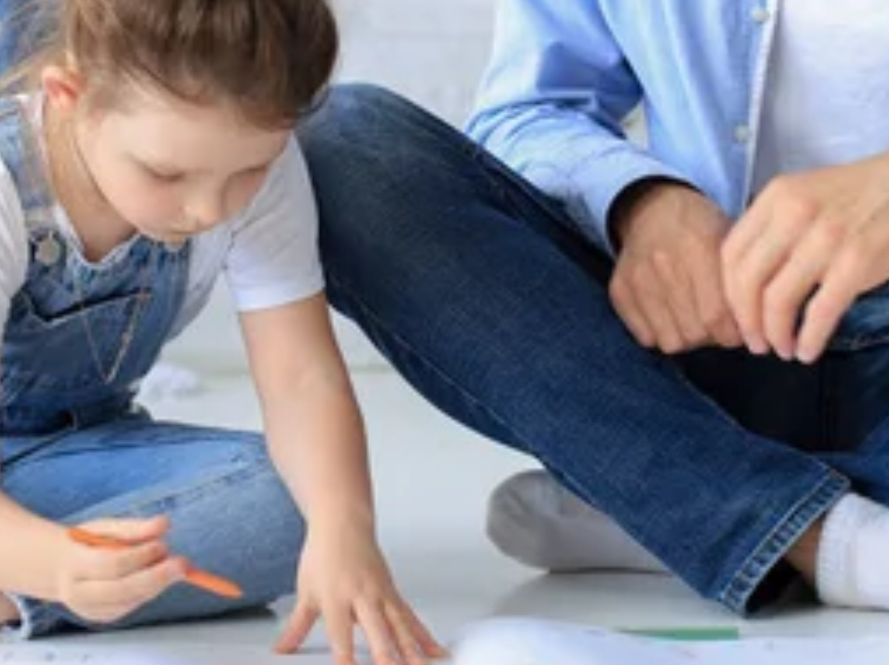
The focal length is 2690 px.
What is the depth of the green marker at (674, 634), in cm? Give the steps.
Edge pixels: (625, 632), (739, 628)
Actual size across the view ≈ 7.0 cm
Apparent size = √((739 − 625)² + (632 − 628)²) = 114 px
Depth = focal length × actual size ÷ apparent size = 2690 × 7.0 ÷ 114 = 165.2 cm
